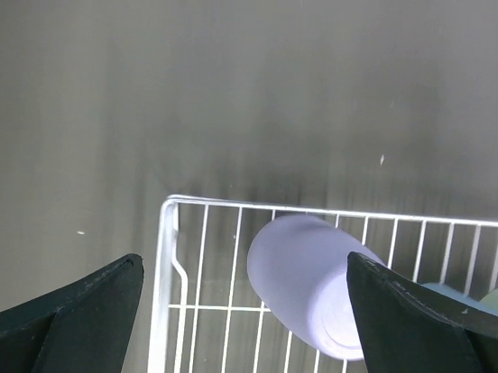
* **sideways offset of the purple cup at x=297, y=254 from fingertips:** right 3.1 cm
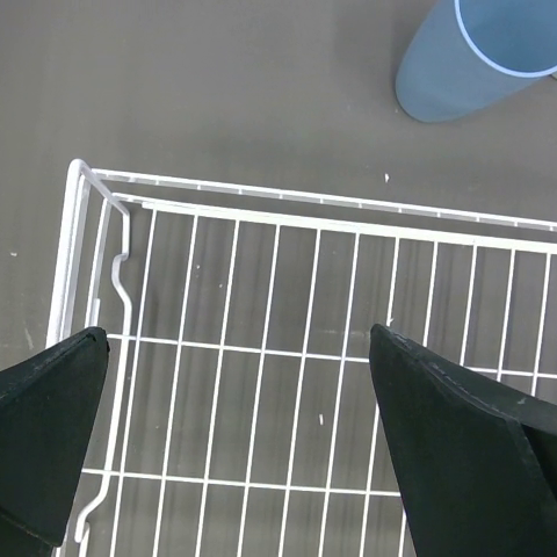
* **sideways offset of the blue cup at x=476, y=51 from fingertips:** right 12.6 cm
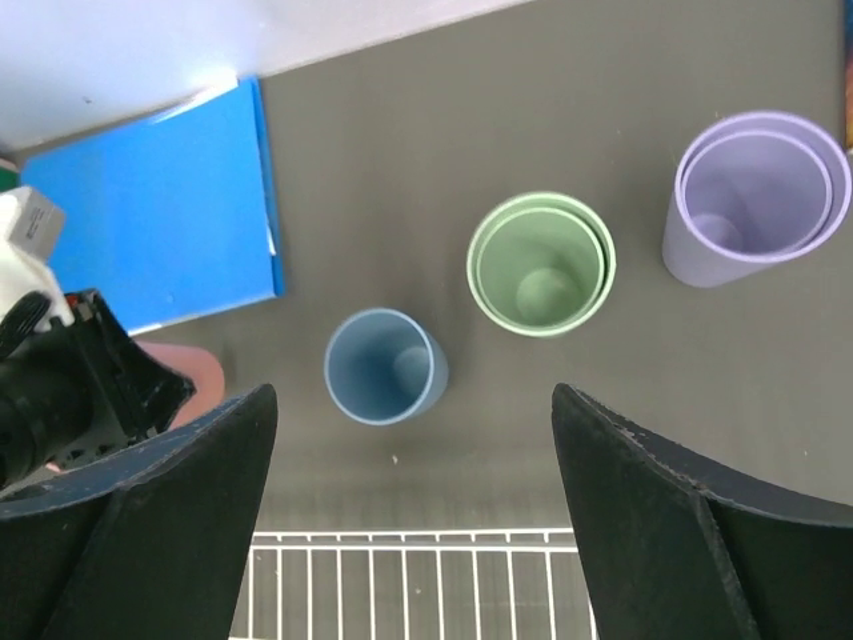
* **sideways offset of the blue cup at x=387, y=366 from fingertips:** left 2.9 cm
